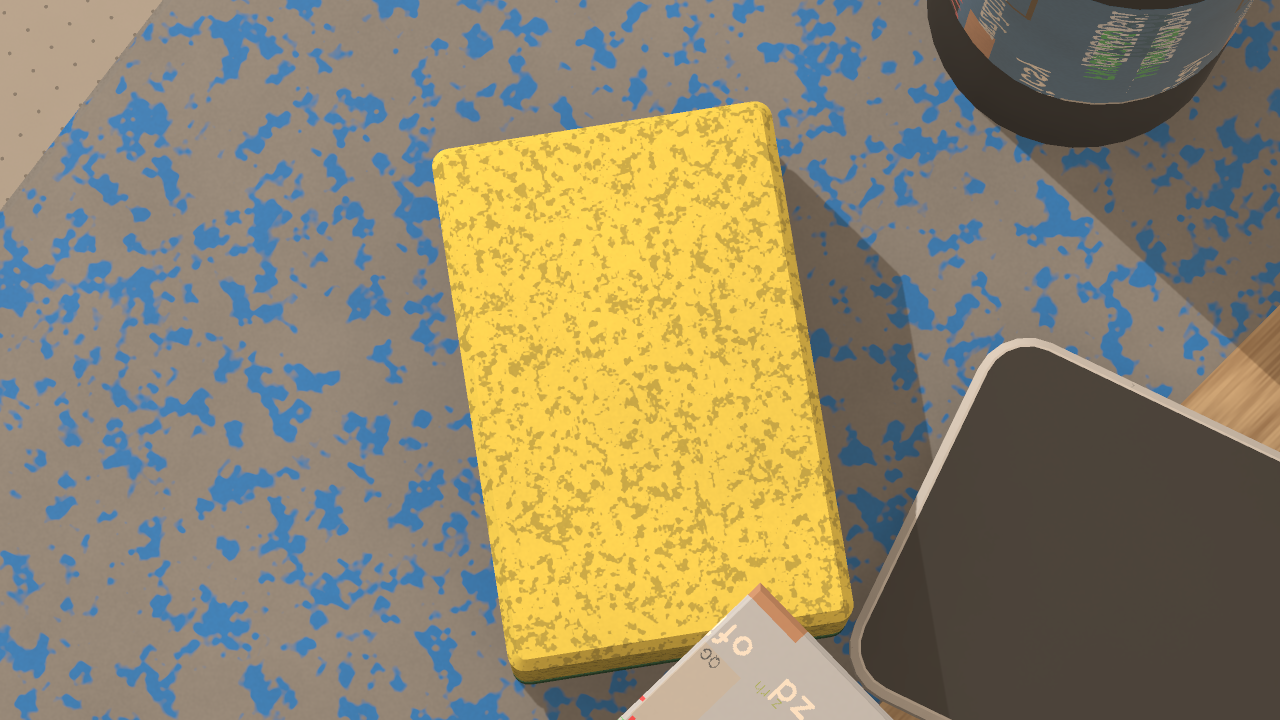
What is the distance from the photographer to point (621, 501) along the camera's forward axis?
0.807 meters

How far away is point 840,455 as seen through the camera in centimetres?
84.3

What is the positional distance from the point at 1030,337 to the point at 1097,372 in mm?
17

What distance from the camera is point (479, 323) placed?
0.813 meters

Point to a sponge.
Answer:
(639, 387)

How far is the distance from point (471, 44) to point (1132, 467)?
0.155m

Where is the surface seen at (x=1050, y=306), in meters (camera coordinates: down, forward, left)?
(-0.010, 0.847, -0.081)

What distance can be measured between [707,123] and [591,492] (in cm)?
7.4

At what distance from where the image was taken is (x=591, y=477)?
808 millimetres

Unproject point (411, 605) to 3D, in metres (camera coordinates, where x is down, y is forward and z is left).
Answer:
(0.048, 0.838, 0.044)

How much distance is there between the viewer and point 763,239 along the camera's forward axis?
2.674ft

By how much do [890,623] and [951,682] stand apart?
16 mm

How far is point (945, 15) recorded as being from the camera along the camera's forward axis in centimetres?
82.8

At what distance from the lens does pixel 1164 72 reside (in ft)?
2.600

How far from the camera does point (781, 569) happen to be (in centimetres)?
80.5
